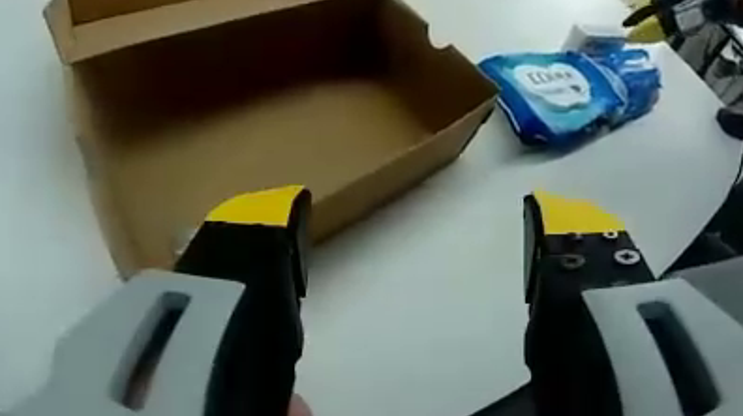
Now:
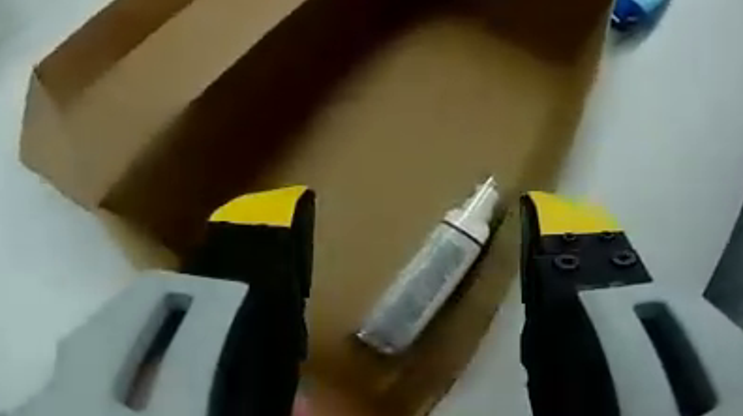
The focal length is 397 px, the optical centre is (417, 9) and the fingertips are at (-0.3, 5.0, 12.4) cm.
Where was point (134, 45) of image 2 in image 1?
[138, 10]
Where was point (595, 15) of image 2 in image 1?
[471, 108]
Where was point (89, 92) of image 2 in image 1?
[94, 22]
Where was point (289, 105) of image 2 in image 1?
[225, 89]
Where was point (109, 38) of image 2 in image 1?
out of view
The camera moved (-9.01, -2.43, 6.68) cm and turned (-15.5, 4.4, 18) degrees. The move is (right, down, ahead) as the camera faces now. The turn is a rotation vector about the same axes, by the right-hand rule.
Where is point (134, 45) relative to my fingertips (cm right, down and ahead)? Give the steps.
Match in image 1: (138, 10)
Lens distortion: too large to triangulate
Estimated depth: about 25.0 cm
Right of the camera: about -22.0 cm
Down from the camera: about 2.8 cm
From the fingertips = (right, down, depth) - fingertips = (-22.0, 2.8, 25.0) - (-0.3, 5.0, 12.4) = (-21.7, -2.2, 12.6) cm
Is that point where the fingertips would close? no
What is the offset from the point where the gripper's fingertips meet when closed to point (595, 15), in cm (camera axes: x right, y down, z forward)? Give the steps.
Match in image 1: (471, 108)
Lens distortion: small
Without the rotation = (471, 108) rotated by (15.5, -4.4, -18) degrees = (450, -16)
Parallax in x = 450 - 595 = -145 px
Pixels from centre = 450 - 417 = 33 px
Depth = (focal length * move right - pixels from centre * move ahead) / parallax = (397 * (-9.01) - 33 * 6.68) / (-145) = (-3576.97 - 220.44) / (-145) = -3797.41 / (-145) = 26.2 cm
Right of the camera: about 12.7 cm
Down from the camera: about 0.5 cm
From the fingertips = (right, down, depth) - fingertips = (12.7, 0.5, 26.2) - (-0.3, 5.0, 12.4) = (13.0, -4.5, 13.8) cm
Is that point where the fingertips would close? no
